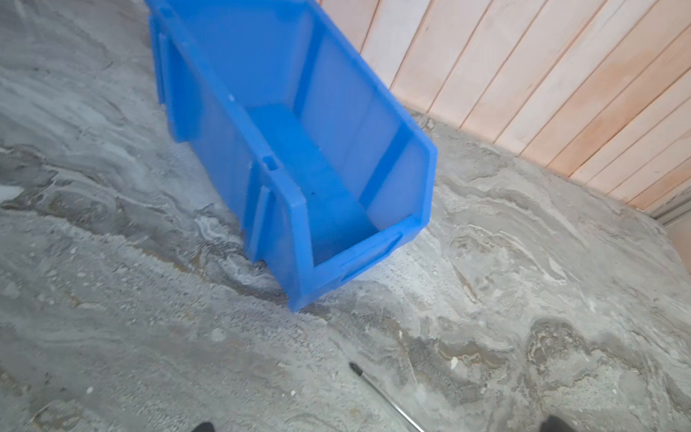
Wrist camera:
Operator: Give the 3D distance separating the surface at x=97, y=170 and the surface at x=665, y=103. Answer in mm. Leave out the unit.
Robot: 802
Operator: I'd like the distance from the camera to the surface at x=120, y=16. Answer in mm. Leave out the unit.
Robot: 410
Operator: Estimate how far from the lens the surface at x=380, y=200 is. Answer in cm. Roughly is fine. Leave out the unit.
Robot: 34
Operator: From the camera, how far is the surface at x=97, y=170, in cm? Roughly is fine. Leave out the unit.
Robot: 30
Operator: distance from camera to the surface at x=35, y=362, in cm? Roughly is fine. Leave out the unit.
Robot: 21
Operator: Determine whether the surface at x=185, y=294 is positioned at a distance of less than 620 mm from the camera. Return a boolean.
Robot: true
